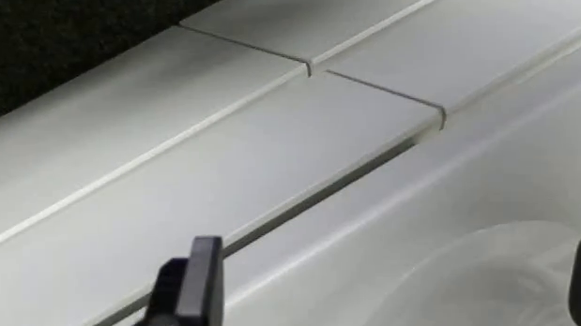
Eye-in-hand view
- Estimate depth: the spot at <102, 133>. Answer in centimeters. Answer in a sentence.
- Relative to the camera, the spot at <102, 133> sits at a depth of 60.3 cm.
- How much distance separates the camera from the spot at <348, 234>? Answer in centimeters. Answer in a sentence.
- Relative to the camera, the spot at <348, 234> sits at a depth of 28.3 cm.
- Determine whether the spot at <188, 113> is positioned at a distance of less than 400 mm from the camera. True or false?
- false
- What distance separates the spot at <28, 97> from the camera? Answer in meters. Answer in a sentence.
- From the lens, the spot at <28, 97> is about 1.053 m away.
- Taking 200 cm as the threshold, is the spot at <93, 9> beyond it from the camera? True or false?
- false
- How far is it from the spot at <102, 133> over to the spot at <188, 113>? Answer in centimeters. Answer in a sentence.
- The Euclidean distance from the spot at <102, 133> to the spot at <188, 113> measures 11.4 cm.
